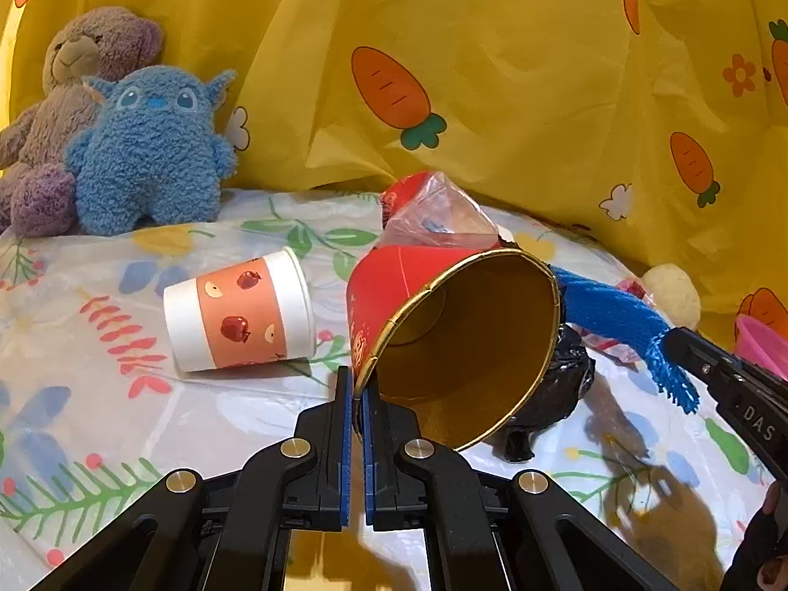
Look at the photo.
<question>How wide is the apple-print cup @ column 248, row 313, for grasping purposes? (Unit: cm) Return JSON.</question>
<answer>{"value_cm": 6}</answer>
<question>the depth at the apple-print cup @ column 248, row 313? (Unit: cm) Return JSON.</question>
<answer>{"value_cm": 19}</answer>
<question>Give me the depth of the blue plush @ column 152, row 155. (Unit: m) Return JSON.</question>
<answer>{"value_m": 0.31}</answer>
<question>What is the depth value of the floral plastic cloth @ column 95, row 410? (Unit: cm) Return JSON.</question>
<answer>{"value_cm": 17}</answer>
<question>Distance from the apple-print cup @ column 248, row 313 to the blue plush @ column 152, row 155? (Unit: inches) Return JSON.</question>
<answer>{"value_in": 9}</answer>
